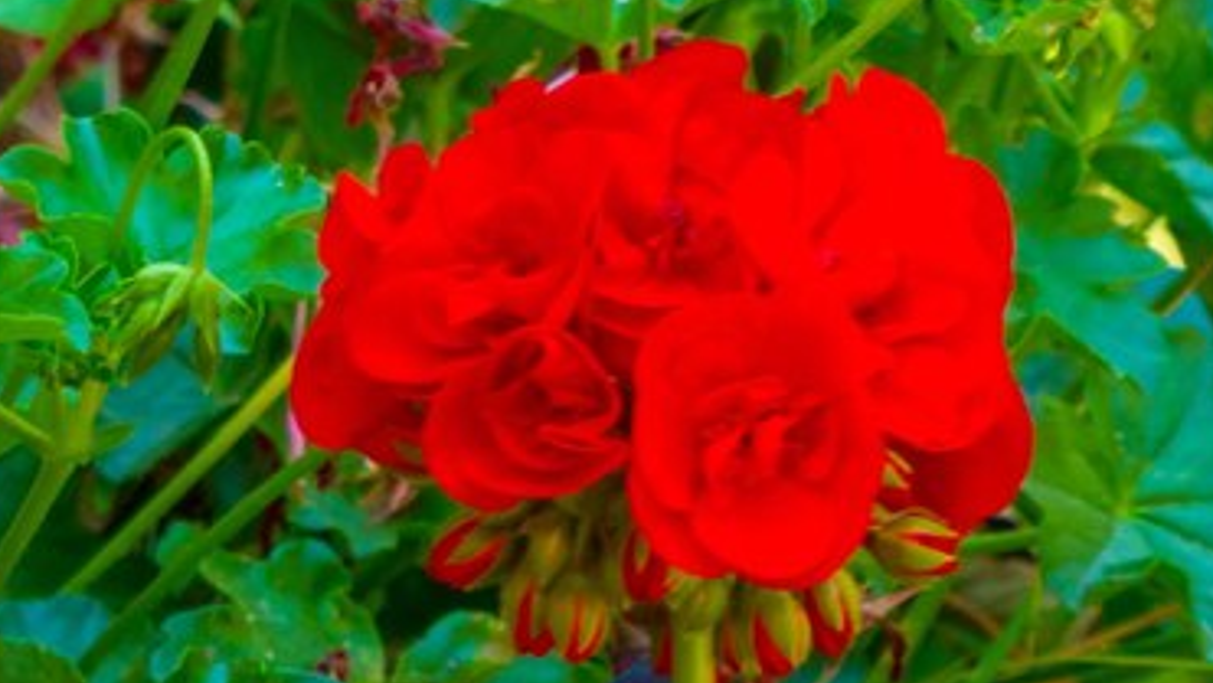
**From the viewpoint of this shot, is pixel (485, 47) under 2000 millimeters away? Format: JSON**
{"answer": true}

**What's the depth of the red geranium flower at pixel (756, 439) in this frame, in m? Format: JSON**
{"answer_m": 0.626}

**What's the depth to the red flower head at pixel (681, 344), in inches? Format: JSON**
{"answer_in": 24.9}

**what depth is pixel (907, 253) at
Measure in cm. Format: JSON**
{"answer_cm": 63.6}

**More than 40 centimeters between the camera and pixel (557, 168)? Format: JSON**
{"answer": true}

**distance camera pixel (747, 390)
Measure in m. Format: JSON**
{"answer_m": 0.628}

